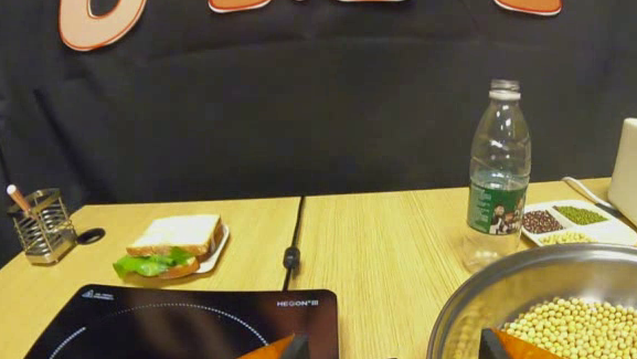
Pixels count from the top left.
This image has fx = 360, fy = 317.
Of the black cooktop at (160, 338) and the sandwich at (170, 243), which lies nearer to the camera?

the black cooktop

Depth to the wooden table at (382, 249), please.

409 millimeters

What's the camera's distance to the pot at (608, 348)?

172 millimeters

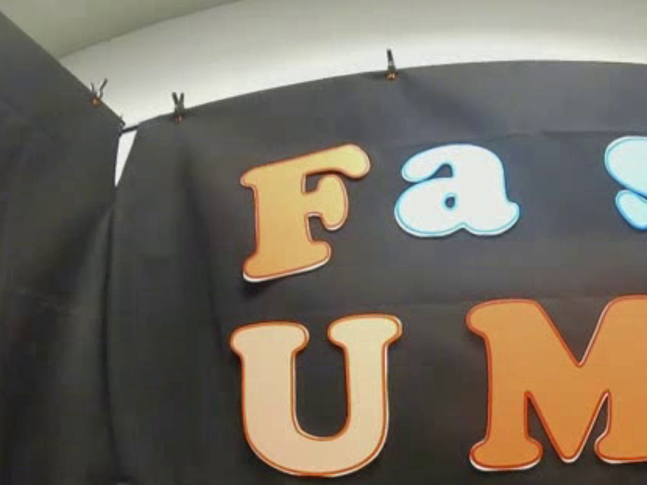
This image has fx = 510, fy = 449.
Of point (334, 64) and point (496, 0), which lies nearer to the camera?

point (334, 64)

Depth to point (443, 322), please.

818 millimeters

What's the camera's distance to point (342, 116)?

1117 millimeters

